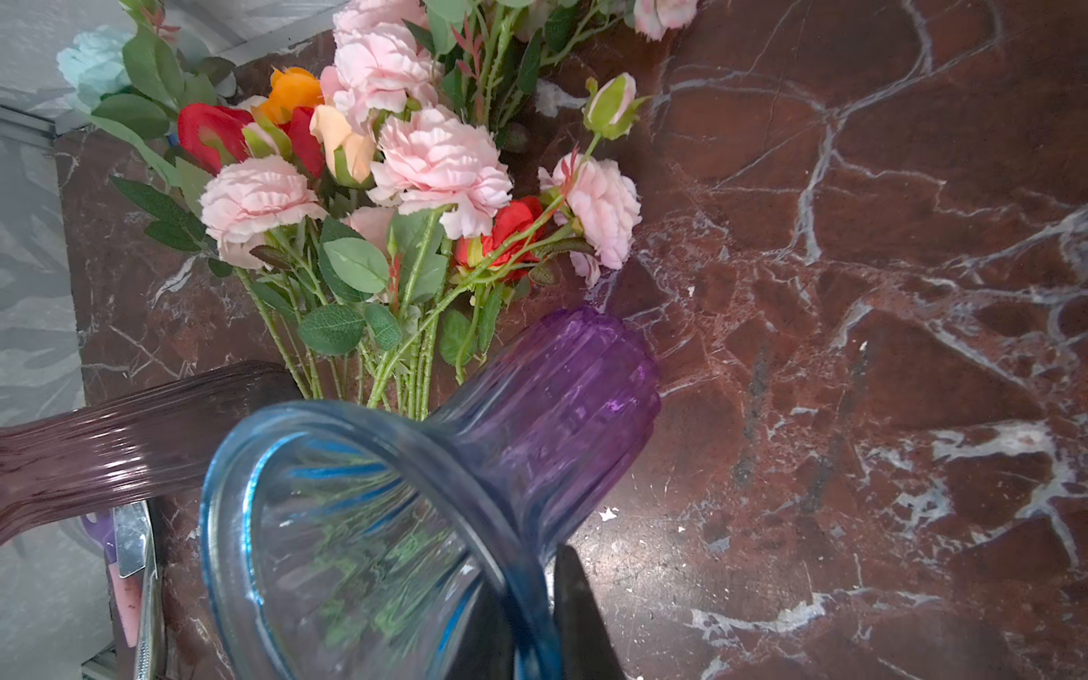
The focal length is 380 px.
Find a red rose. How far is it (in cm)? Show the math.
Location: (209, 126)
Opposite edges: (178, 135), (245, 143)
Apparent span = √((245 - 178)² + (143 - 135)²) = 67 px
True span ≈ 4.6 cm
Depth = focal length · true span / apparent span = 380 · 4.6 / 67 = 26.1 cm
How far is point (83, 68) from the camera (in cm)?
27.2
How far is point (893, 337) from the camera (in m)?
0.226
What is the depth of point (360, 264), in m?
0.248
